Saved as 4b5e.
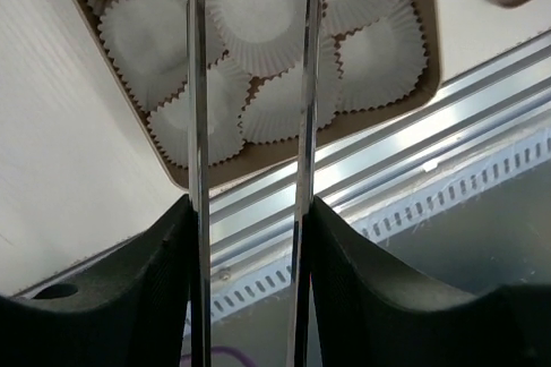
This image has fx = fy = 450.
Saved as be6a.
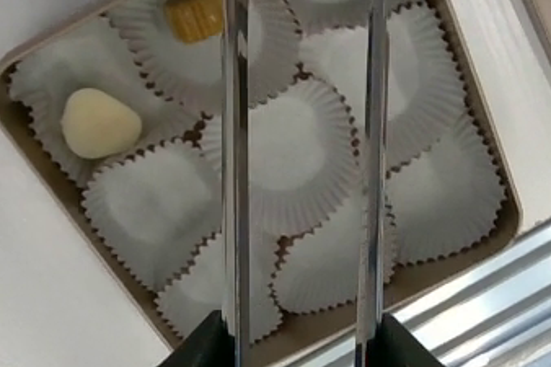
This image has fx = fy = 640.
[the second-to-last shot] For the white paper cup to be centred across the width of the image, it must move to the left.
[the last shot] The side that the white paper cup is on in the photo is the left.
